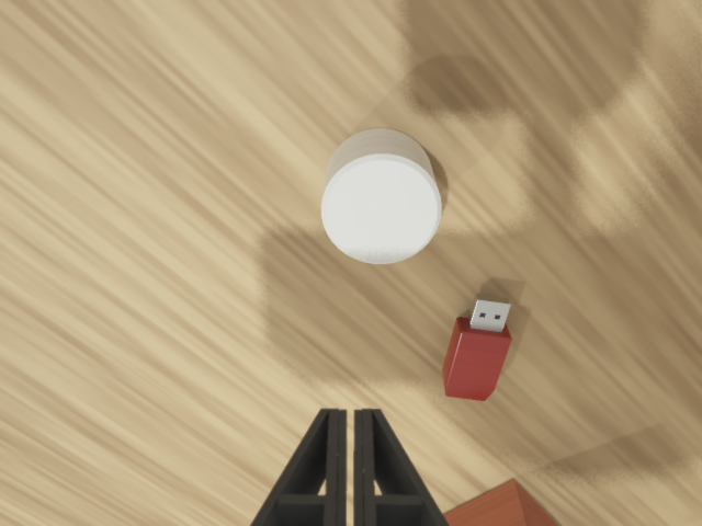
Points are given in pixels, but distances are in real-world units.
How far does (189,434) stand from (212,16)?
0.16m

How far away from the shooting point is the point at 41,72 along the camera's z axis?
0.593ft

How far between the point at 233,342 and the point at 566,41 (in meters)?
0.15

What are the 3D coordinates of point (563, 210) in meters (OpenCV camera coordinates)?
(0.070, -0.017, 0.200)

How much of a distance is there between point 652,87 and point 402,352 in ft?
0.40

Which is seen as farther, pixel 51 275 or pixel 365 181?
pixel 51 275

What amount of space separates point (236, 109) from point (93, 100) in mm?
43

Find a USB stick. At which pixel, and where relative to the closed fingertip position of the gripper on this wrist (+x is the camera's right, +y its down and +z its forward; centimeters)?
(477, 350), offset (4.5, 0.2, 11.5)

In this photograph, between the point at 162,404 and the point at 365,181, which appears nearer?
the point at 365,181

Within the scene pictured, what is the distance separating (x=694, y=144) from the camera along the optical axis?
18.8cm

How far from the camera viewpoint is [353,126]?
0.19 meters

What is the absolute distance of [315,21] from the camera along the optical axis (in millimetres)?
173

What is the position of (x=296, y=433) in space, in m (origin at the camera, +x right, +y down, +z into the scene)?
(-0.022, 0.070, 0.249)

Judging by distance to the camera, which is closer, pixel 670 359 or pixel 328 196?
pixel 328 196

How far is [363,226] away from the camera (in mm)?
174

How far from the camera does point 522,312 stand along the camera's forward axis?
219 mm

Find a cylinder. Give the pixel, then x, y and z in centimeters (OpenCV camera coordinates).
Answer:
(380, 197), at (0.8, -1.8, 16.9)

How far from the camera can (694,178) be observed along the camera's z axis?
194mm

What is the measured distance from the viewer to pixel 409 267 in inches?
8.30
